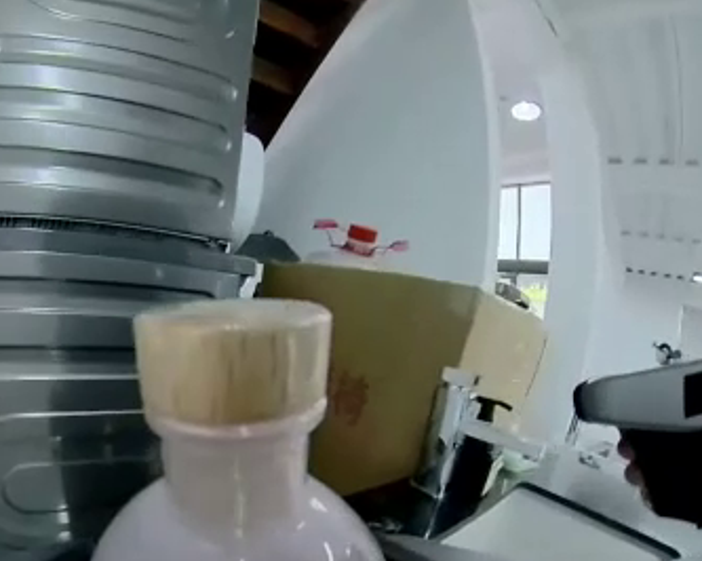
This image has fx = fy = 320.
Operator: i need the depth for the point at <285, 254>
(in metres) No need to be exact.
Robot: Approximately 1.33 metres.
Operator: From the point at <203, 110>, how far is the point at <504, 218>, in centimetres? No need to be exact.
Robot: They're about 599 centimetres apart.
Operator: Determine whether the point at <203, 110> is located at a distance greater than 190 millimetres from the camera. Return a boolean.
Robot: True
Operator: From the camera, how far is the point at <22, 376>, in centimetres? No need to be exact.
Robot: I'd say 25 centimetres.
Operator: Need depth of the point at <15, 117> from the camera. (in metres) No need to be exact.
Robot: The camera is 0.27 metres from the point at <15, 117>.
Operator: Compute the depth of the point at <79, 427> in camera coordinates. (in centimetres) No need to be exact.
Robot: Around 30 centimetres.
